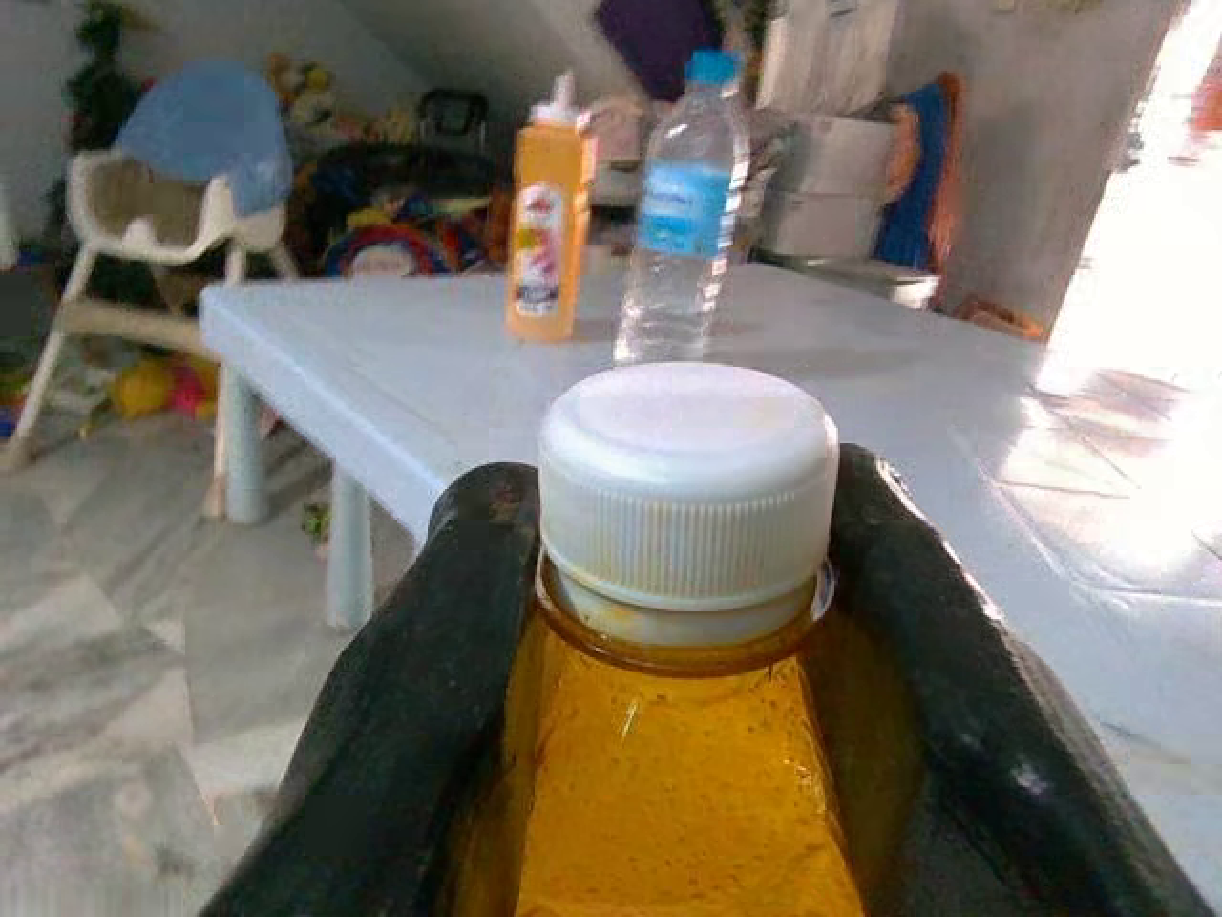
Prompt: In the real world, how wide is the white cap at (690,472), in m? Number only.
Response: 0.025

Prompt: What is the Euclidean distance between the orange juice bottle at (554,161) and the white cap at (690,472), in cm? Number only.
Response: 52.7

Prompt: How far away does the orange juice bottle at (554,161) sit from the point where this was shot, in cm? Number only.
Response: 54.5

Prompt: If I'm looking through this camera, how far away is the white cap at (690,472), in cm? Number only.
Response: 6.1

